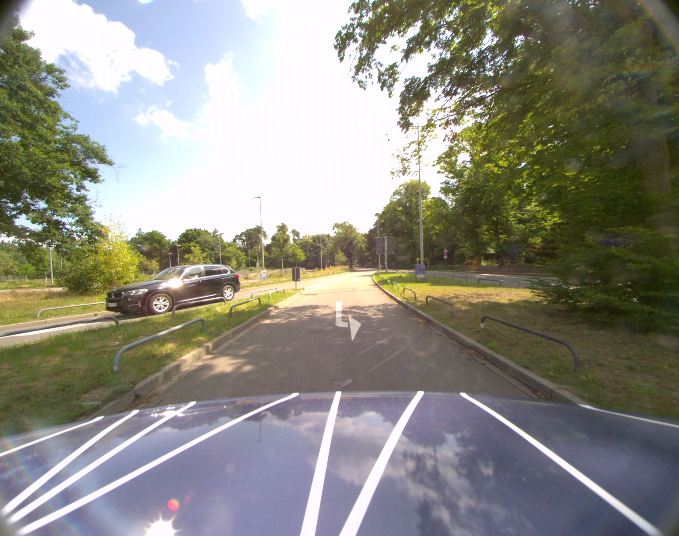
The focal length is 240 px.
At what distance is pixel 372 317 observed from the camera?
7213 mm

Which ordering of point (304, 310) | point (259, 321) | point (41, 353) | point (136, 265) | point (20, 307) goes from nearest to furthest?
1. point (41, 353)
2. point (259, 321)
3. point (304, 310)
4. point (20, 307)
5. point (136, 265)

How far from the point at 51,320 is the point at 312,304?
358 inches

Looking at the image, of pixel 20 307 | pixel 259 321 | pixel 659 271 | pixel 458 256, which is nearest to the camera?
pixel 659 271

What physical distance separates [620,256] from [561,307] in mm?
1453

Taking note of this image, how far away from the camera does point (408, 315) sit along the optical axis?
7446 millimetres

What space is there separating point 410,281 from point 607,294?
488 inches

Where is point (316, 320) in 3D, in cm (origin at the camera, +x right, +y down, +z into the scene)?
(-68, 154, 716)

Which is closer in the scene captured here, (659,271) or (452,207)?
(659,271)

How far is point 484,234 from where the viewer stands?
31.1m

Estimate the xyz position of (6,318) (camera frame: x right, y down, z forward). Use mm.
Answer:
(-12554, 1892, 9123)

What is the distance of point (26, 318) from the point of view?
848 cm

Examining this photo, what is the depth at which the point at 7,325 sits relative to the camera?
774cm

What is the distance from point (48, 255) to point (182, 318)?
20.7 m

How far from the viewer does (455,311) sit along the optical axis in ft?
23.1

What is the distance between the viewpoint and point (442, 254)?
45700mm

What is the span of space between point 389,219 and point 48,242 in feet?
189

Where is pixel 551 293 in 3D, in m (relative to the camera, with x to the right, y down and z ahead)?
(4.62, 0.56, 5.29)

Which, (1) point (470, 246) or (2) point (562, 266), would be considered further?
(1) point (470, 246)

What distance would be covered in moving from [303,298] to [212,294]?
3997 millimetres

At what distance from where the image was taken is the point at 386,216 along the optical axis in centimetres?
6637

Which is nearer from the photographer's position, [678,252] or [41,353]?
[678,252]

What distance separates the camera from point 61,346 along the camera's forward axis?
464 centimetres
